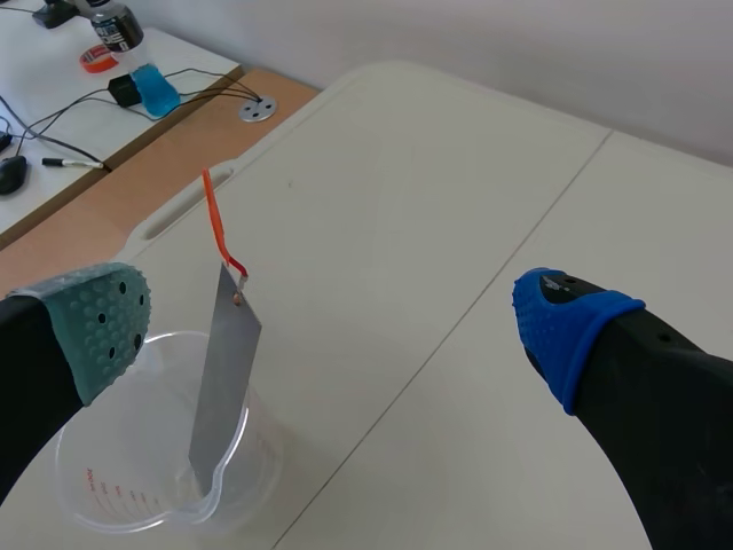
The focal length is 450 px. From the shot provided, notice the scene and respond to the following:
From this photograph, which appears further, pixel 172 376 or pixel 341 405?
pixel 341 405

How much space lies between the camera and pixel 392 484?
253 millimetres

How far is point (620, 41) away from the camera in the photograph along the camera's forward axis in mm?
439

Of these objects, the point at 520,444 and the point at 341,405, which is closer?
the point at 520,444

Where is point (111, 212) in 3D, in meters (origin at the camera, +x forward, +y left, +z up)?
(0.744, 0.438, 0.101)

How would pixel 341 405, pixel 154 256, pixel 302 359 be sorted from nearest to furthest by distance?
pixel 341 405
pixel 302 359
pixel 154 256

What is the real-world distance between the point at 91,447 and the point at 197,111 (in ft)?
2.62

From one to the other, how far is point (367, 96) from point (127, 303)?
0.40m

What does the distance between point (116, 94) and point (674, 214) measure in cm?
96.5

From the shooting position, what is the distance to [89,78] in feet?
3.24

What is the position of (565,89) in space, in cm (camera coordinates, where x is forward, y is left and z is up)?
(51.7, -22.3, 21.3)

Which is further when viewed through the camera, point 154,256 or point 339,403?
point 154,256

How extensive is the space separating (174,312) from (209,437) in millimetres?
152

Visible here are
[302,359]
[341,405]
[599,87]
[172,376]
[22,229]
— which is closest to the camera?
[172,376]

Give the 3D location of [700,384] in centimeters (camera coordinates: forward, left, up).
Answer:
(6.4, -4.7, -1.6)

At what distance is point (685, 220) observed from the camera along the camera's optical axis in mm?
318

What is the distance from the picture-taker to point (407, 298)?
1.047 ft

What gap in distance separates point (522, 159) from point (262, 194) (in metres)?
0.23

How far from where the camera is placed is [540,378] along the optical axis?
0.896 feet

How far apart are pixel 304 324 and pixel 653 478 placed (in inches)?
10.42

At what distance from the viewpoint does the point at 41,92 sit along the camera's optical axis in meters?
0.98

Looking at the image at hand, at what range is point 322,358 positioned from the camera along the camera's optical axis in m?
0.30

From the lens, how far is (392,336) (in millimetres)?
304
